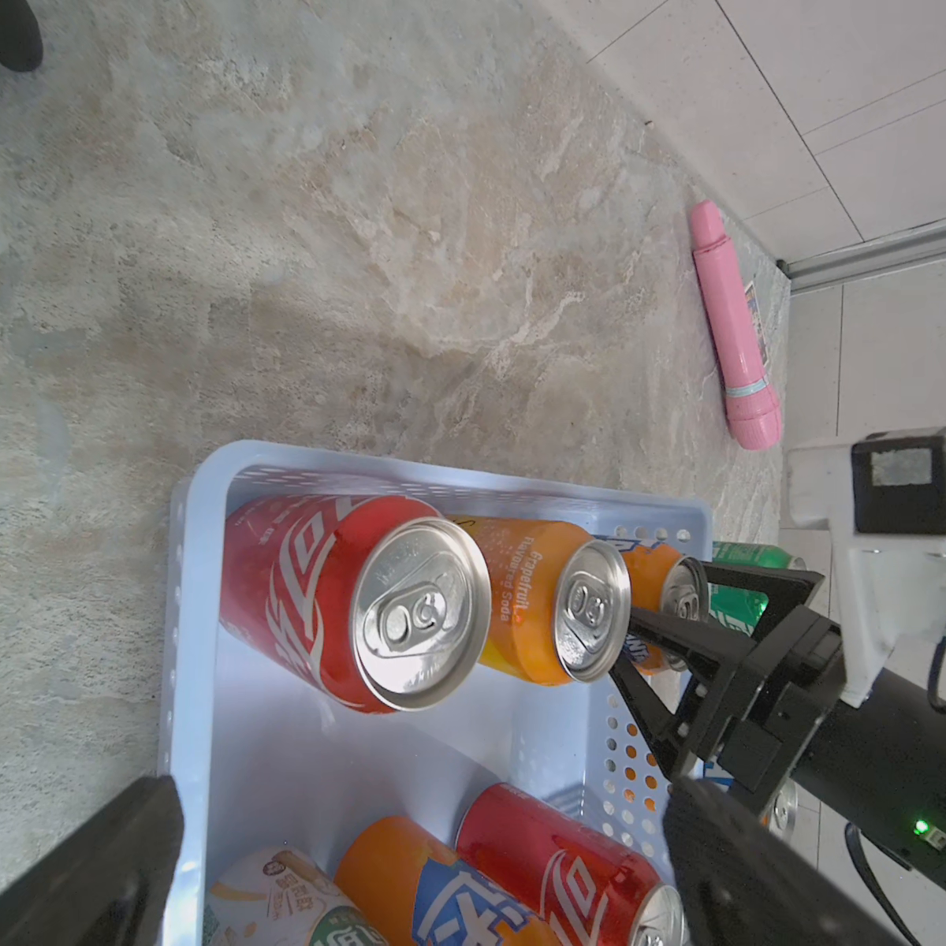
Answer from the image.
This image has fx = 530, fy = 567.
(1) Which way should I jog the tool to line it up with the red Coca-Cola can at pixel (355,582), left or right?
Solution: Left, judging by the image.
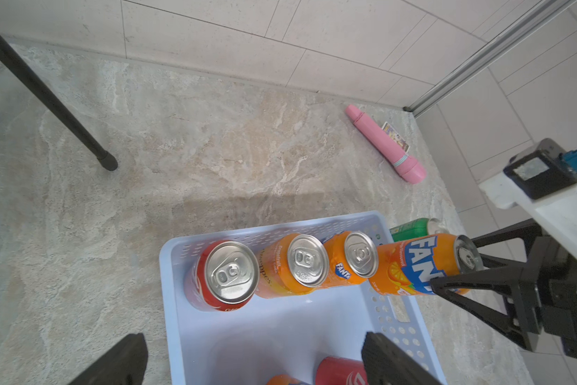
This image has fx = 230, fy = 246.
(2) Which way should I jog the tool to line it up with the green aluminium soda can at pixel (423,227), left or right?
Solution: Right, judging by the image.
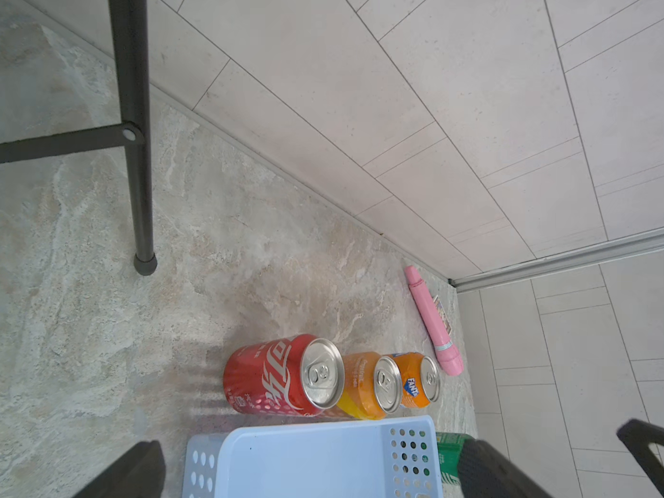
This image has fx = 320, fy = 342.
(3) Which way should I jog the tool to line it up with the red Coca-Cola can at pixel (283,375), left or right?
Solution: Left, judging by the image.
